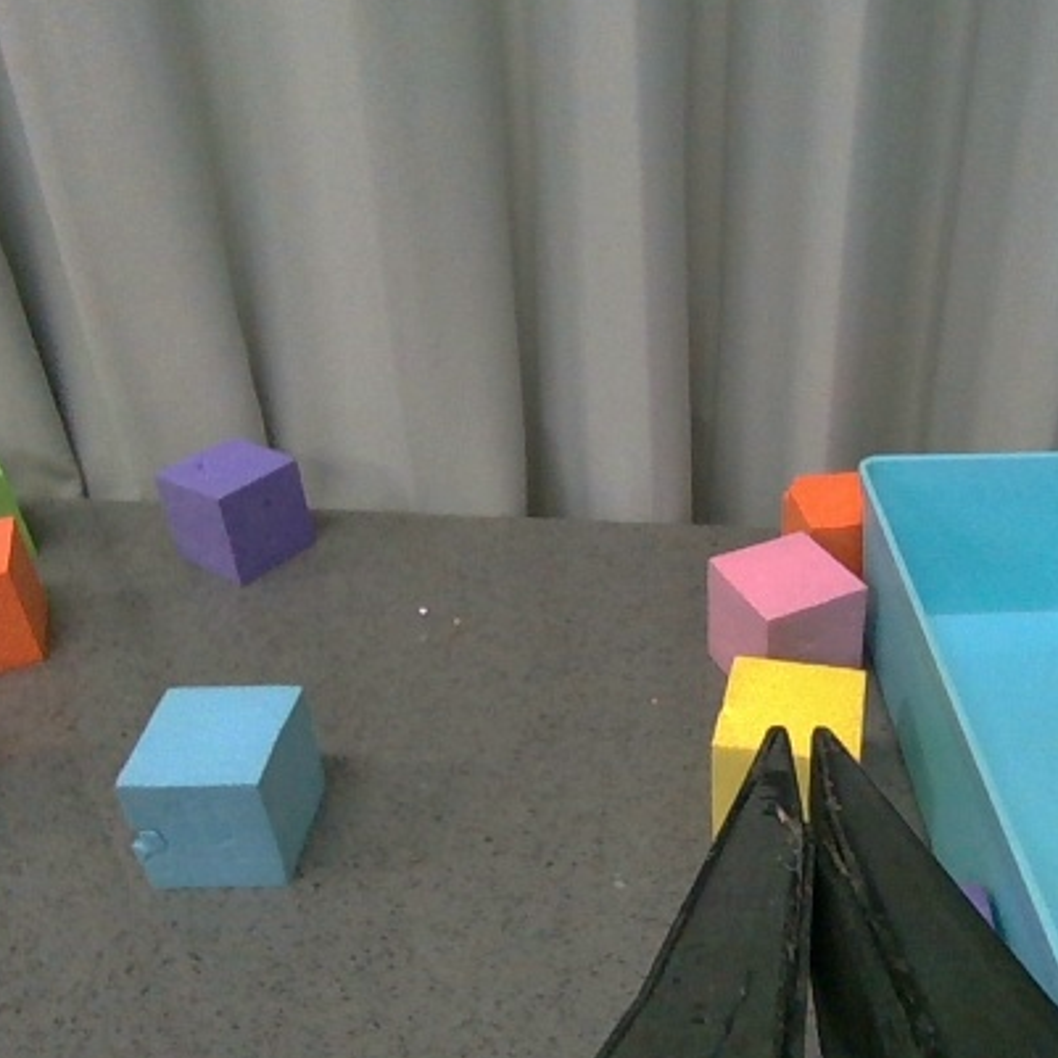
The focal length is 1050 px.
**Would a person facing the camera see the yellow cube at (798, 697) to the right of the blue block at (222, 777)?
Options: yes | no**
no

**Does nudging the yellow cube at (798, 697) on its right side, as the camera sees it, move it closer or farther, relative to the blue block at (222, 777)?
Options: closer | farther**
closer

**Using top-left origin pixel coordinates, which of the purple cube at (236, 499) or the yellow cube at (798, 697) has the maximum vertical coordinate?
Options: the yellow cube | the purple cube**
the yellow cube

**If the camera were focused on the blue block at (222, 777), would switching to the purple cube at (236, 499) mean focusing farther away?
Options: yes | no**
yes

**Turn the image a quarter turn anticlockwise: which of the blue block at (222, 777) or the purple cube at (236, 499) is then nearer the left-hand edge?
Options: the purple cube | the blue block**
the purple cube

